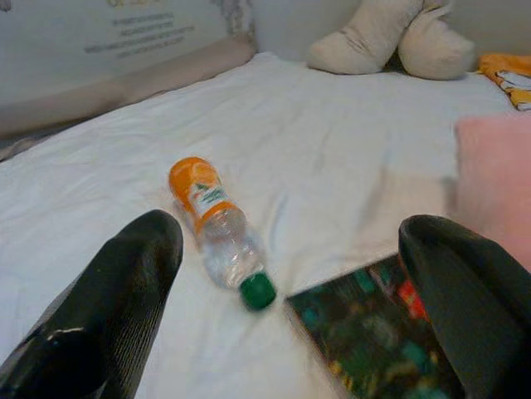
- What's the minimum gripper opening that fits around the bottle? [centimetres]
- 5.7 centimeters.
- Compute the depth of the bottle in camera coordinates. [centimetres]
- 34.1 centimeters.
